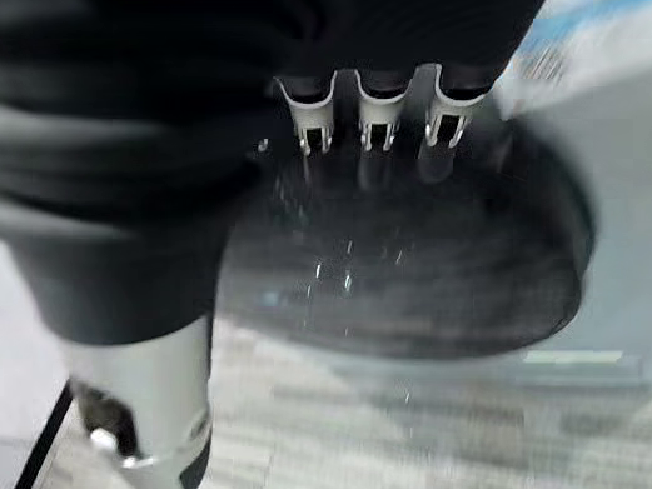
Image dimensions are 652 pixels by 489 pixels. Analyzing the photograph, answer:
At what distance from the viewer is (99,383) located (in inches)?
2.77

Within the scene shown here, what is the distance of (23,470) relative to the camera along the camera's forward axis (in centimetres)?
117.5

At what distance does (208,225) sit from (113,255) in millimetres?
15

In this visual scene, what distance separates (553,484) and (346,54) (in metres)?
0.65

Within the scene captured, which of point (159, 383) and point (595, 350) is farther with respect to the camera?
point (595, 350)

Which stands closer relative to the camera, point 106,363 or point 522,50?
point 106,363

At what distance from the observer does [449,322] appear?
393mm

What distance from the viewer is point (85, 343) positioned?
0.215 ft

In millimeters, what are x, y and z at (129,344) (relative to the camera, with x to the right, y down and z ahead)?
(-34, 17, 67)

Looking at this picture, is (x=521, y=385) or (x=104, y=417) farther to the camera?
(x=521, y=385)

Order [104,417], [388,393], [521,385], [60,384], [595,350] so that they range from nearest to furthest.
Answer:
[104,417] < [595,350] < [521,385] < [388,393] < [60,384]

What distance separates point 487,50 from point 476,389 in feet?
2.02

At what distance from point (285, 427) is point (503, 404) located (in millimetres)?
453

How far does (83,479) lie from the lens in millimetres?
1137

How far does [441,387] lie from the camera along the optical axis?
0.64 meters

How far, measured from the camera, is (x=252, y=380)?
95.5 cm

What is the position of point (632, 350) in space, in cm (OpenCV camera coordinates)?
(31.2, 10.8, 38.8)

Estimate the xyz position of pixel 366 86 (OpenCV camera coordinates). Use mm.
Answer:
(12, -48, 126)

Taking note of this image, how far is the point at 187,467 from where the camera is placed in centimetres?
8.9

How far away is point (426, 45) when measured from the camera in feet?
0.25

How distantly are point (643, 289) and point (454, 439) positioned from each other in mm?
421

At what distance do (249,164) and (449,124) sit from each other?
8.9 centimetres

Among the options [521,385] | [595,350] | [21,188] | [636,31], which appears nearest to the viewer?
[21,188]
